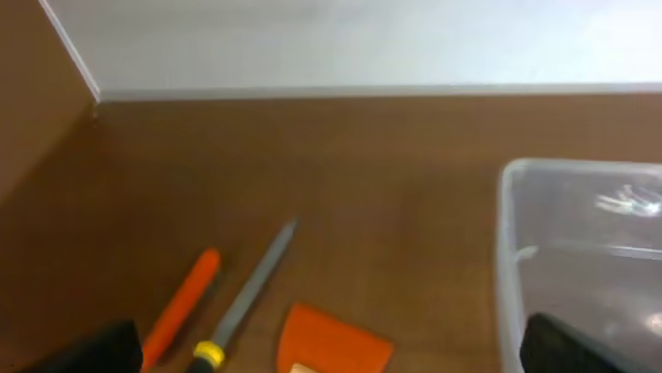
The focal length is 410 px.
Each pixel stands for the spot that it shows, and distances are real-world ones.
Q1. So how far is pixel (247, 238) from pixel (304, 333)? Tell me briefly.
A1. Looks like 13.1 cm.

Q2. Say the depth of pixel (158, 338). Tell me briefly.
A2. About 35.3 cm.

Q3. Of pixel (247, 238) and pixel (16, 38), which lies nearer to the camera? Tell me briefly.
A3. Going with pixel (247, 238).

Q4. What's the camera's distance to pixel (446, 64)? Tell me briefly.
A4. Roughly 57.0 cm.

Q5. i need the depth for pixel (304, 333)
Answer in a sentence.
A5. It's 35.4 cm away.

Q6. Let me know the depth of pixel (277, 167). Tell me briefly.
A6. Maybe 51.3 cm.

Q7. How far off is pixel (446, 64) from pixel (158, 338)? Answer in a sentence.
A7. My estimate is 48.9 cm.

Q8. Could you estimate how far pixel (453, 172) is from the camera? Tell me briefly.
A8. Approximately 46.5 cm.

